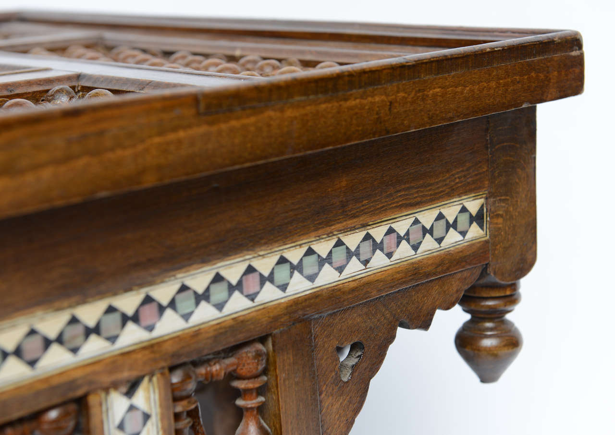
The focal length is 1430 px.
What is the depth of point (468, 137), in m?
0.61
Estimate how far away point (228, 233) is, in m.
0.54
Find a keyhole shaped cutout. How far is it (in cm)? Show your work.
Pixel: (349, 358)
Opposite edges: (342, 380), (356, 342)
Span in the image = √((356 − 342)² + (380 − 342)²) = 40 px
True span ≈ 1.7 cm
Distance = focal length × true span / span in the image = 1430 × 1.7 / 40 = 60.8 cm
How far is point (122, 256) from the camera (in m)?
0.52
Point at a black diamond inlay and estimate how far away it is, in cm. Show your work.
Pixel: (310, 265)
Opposite edges: (306, 279), (313, 250)
Span in the image = √((313 − 306)² + (279 − 250)²) = 30 px
True span ≈ 1.2 cm
Distance = focal length × true span / span in the image = 1430 × 1.2 / 30 = 57.2 cm
